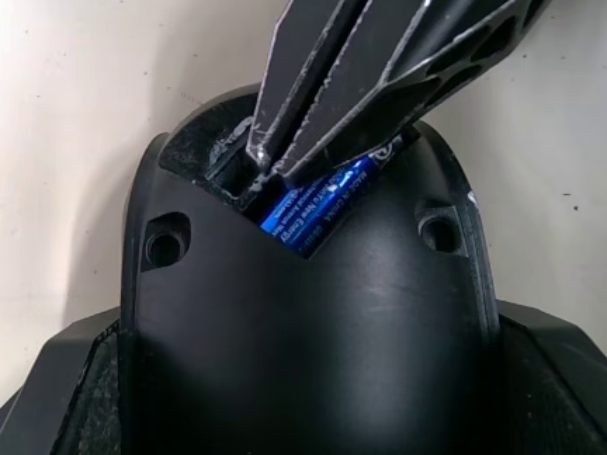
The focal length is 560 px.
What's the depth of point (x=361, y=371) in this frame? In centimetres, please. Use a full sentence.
The camera is separated from point (x=361, y=371) by 7.7 cm.
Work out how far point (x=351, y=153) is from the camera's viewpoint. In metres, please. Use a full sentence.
The range from the camera to point (x=351, y=153) is 0.081 m.
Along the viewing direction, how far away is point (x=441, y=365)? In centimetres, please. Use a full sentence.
The depth of point (x=441, y=365) is 7.9 cm.
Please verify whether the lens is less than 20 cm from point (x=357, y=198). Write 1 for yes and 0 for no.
1
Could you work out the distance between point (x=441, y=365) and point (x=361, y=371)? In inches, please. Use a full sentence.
Measured point to point, point (x=441, y=365) and point (x=361, y=371) are 0.5 in apart.
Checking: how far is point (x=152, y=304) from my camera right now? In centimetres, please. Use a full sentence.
The distance from the camera to point (x=152, y=304) is 7.9 cm.
